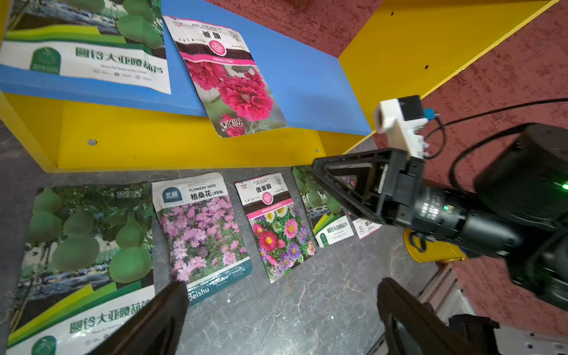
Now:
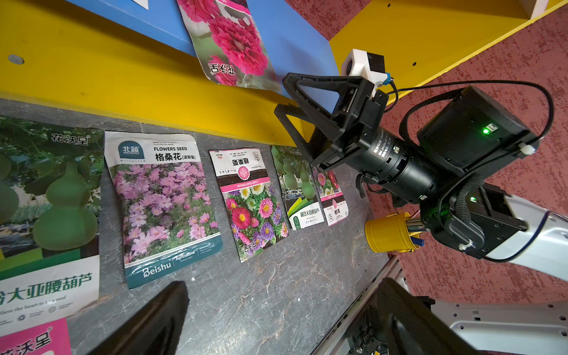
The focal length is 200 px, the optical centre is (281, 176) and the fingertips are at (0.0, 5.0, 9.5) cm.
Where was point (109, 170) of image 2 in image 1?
[156, 214]
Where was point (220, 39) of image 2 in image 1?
[229, 98]
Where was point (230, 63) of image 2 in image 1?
[237, 116]
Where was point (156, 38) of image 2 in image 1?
[178, 112]
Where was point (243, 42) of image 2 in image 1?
[249, 93]
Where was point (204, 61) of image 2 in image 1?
[216, 121]
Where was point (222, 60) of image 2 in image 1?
[231, 116]
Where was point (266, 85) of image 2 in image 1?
[272, 125]
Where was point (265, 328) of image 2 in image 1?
[299, 346]
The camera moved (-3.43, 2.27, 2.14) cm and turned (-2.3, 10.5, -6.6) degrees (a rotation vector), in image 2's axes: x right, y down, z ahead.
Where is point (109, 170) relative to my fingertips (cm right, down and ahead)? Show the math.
Same point in image 1: (156, 214)
Lens distortion: small, but non-square pixels can throw off triangulation
Depth ≈ 22.4 cm
Right of the camera ≈ -19.4 cm
Down from the camera ≈ -0.6 cm
Offset = (right, down, depth) - fingertips = (-19.4, -0.6, 22.4) - (0.0, 5.0, 9.5) = (-19.4, -5.6, 12.9) cm
Would the fingertips close on that exact spot? no
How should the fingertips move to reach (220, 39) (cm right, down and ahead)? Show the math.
Same point in image 1: (229, 98)
Lens distortion: small, but non-square pixels can throw off triangulation
Depth ≈ 20.4 cm
Right of the camera ≈ -6.2 cm
Down from the camera ≈ -13.1 cm
Offset = (right, down, depth) - fingertips = (-6.2, -13.1, 20.4) - (0.0, 5.0, 9.5) = (-6.2, -18.1, 10.9) cm
Would the fingertips close on that exact spot? no
